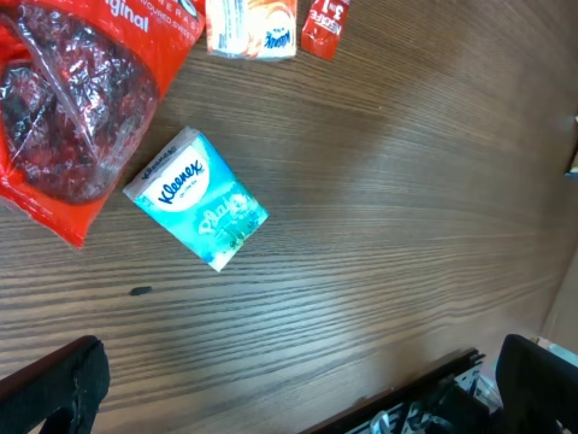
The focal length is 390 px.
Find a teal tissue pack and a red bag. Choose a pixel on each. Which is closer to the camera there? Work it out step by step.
Teal tissue pack: at (188, 192), depth ≈ 21.1 cm
Red bag: at (46, 72), depth ≈ 13.7 cm
Compare the depths: 13.7 < 21.1
Closer: red bag
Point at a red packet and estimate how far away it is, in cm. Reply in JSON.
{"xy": [322, 30], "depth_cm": 26.0}
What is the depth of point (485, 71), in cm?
41.0
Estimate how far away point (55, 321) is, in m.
0.221
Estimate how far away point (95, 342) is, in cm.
9.2
